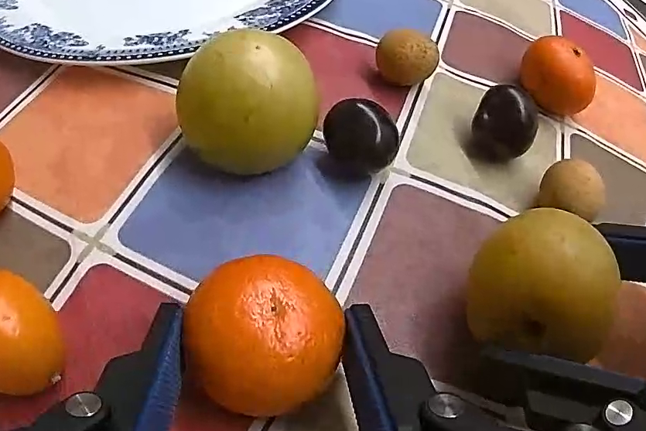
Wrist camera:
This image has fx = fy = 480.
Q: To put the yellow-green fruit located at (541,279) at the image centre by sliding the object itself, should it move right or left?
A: Left
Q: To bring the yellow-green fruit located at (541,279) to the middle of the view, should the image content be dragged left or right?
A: Left
